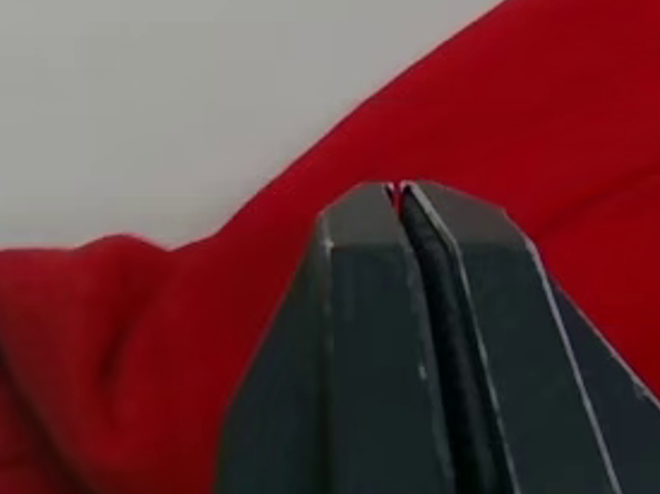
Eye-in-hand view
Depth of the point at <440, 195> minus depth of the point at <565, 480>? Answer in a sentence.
The point at <440, 195> is farther by 2.5 centimeters.

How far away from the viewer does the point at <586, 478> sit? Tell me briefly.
Around 6.1 centimeters.

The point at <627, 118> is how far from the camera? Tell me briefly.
Somewhere near 15.3 centimeters.

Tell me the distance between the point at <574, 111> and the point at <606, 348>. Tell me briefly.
About 9.1 centimeters.

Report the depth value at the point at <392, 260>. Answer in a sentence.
I'd estimate 7.3 centimeters.

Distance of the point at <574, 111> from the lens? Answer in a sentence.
It's about 15.3 centimeters away.

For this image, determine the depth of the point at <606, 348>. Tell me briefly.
About 6.9 centimeters.

